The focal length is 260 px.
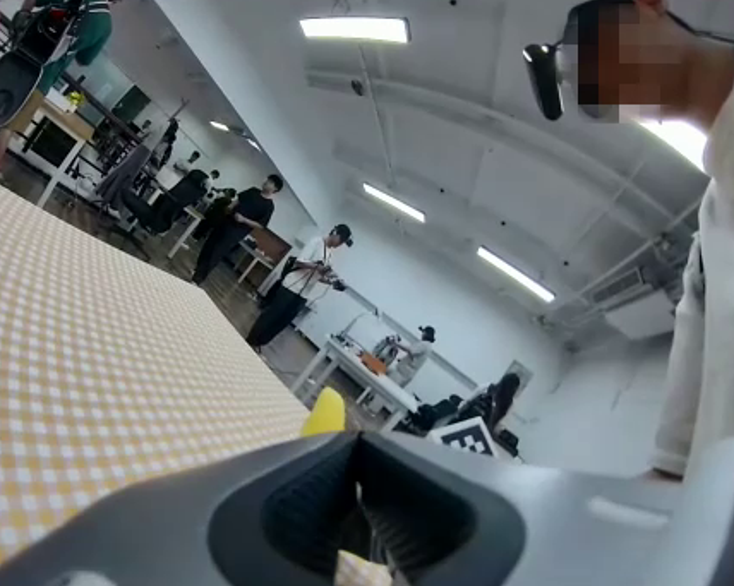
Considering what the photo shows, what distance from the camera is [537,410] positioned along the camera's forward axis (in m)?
3.687

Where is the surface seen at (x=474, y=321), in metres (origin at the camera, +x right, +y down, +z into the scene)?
(1.852, 0.480, 4.293)

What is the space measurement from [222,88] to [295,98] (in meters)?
1.195

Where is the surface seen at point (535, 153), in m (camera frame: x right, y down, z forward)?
(1.709, -1.410, 2.195)

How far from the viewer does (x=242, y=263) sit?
16.695 feet

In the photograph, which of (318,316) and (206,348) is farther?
(318,316)

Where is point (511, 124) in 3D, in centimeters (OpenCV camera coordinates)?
(149.7, -173.2, 221.7)

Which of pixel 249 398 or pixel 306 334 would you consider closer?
pixel 249 398

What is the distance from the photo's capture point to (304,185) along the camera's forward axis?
4534mm

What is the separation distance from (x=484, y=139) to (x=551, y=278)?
2278mm

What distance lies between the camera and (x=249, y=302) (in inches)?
161.57

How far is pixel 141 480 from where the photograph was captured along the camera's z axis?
0.466 feet

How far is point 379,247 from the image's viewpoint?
488.7 centimetres

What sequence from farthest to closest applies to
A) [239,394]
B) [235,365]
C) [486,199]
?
[486,199] > [235,365] > [239,394]

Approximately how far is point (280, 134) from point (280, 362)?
3405mm

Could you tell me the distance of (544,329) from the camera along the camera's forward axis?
4017mm

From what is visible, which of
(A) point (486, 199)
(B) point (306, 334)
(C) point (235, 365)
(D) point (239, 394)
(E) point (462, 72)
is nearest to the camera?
(D) point (239, 394)

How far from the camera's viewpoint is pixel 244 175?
199.53 inches

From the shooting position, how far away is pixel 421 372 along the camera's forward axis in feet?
14.057

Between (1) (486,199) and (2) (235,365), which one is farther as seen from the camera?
(1) (486,199)

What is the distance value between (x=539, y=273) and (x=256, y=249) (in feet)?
16.563

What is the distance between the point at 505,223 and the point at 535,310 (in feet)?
5.572

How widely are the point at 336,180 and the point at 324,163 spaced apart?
21.05 inches
